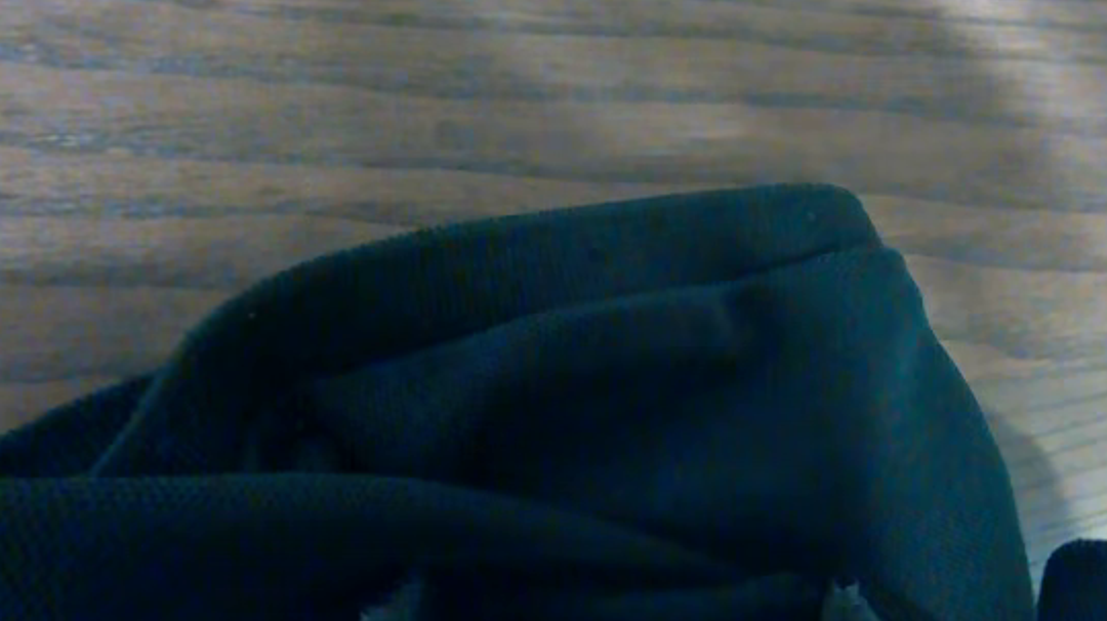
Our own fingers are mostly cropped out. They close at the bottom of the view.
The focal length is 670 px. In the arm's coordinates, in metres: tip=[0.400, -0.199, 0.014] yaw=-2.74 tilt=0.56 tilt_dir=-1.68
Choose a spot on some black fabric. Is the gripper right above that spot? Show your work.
Black fabric: at (611, 412)
Spot straight below the gripper: (593, 581)
Gap right in the image ≈ 0.005 m
Gap up in the image ≈ 0.025 m
Image right, in the arm's axes = (cos(yaw), sin(yaw)) = (cos(-2.74), sin(-2.74)) = (-0.920, -0.391)
Image up, in the arm's axes = (-sin(yaw), cos(yaw)) = (0.391, -0.920)
Move = gap right × image right + gap up × image up = 0.005 × (-0.920, -0.391) + 0.025 × (0.391, -0.920) = (0.005, -0.025) m
New position = tip + move = (0.400, -0.199) + (0.005, -0.025) = (0.405, -0.224) m
Length of the move = √(0.005² + (-0.025)²) = 0.025 m
Lined up (within 0.02 m)? 0.025 ≥ 0.02, so no
